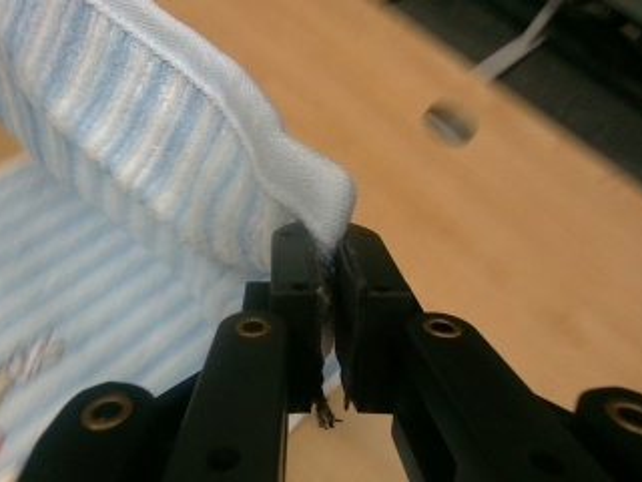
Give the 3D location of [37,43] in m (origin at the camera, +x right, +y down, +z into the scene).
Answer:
(-0.109, -0.076, 0.156)

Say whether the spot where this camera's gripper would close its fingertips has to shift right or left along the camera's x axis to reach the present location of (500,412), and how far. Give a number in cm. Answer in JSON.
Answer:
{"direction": "right", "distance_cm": 2.4}

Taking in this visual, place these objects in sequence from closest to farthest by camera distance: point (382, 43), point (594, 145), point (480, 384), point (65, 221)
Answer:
point (480, 384) → point (65, 221) → point (382, 43) → point (594, 145)

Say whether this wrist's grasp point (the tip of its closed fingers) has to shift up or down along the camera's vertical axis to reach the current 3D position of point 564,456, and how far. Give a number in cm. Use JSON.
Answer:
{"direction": "down", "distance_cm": 1.7}

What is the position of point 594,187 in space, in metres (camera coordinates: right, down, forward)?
(0.244, -0.048, 0.415)

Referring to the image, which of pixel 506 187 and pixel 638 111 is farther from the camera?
pixel 638 111

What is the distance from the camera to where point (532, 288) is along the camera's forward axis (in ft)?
1.137

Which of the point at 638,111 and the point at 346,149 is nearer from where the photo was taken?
the point at 346,149

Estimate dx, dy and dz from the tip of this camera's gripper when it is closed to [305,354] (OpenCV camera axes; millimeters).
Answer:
(0, 14, -35)

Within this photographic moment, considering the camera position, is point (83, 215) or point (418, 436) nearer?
point (418, 436)

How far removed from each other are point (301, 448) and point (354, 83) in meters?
0.310

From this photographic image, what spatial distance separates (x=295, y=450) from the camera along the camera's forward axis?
249 mm

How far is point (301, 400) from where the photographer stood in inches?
3.10

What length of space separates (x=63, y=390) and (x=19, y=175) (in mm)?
151

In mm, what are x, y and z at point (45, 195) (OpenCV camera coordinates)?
(-187, -31, 277)

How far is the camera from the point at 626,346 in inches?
13.54

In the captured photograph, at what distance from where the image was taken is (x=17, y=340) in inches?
9.28

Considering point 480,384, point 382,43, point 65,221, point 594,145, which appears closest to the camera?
point 480,384

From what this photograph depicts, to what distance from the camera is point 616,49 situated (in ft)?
5.143

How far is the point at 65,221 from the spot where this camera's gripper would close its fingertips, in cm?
23.3

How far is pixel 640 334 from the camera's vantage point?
1.156 ft

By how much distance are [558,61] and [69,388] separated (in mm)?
1811

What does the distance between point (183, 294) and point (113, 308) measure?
4.3 cm

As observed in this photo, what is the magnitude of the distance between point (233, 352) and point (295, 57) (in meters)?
0.390

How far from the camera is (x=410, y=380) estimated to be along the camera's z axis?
7.3cm

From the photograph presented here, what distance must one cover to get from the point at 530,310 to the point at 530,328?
1.4 cm

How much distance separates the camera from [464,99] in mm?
430
